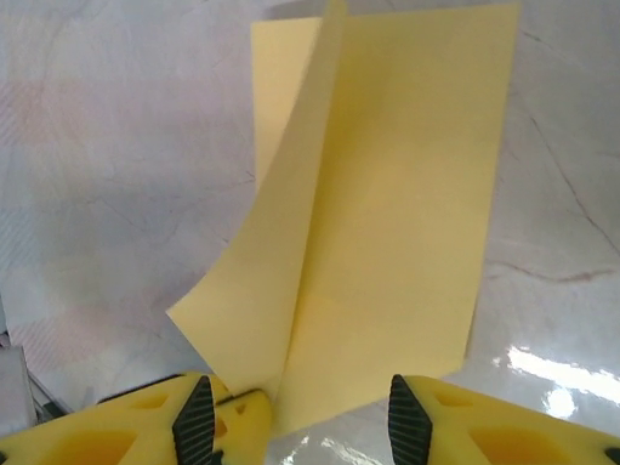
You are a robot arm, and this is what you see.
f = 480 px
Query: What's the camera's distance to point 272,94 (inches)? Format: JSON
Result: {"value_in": 7.3}
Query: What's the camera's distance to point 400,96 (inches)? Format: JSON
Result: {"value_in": 5.7}
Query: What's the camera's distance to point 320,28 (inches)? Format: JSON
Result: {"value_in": 6.1}
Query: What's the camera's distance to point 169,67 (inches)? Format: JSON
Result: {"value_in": 9.1}
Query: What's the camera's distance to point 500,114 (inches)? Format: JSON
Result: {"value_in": 5.0}
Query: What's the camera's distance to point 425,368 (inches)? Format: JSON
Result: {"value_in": 6.3}
